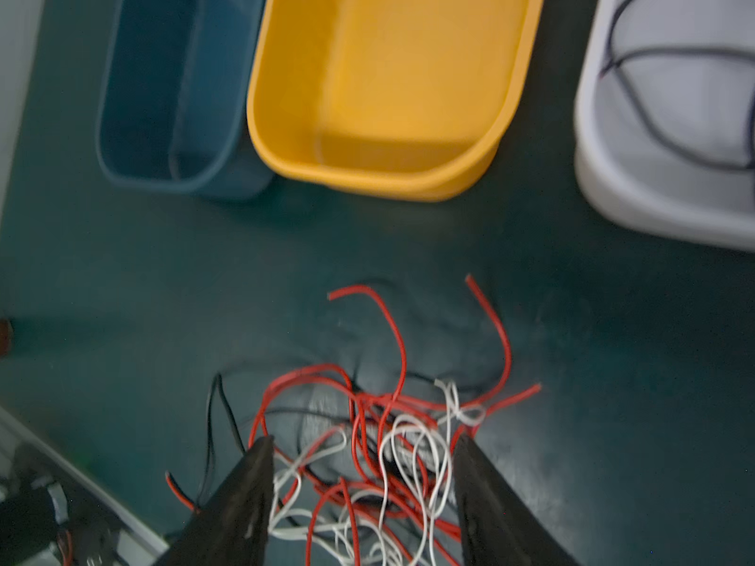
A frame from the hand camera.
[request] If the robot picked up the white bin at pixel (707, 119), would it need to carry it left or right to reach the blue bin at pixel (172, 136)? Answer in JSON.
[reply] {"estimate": "left"}
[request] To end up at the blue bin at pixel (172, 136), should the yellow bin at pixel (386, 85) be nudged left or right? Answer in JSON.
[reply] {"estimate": "left"}
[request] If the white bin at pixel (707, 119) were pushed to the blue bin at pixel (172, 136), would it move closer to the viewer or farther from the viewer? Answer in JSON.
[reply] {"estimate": "farther"}
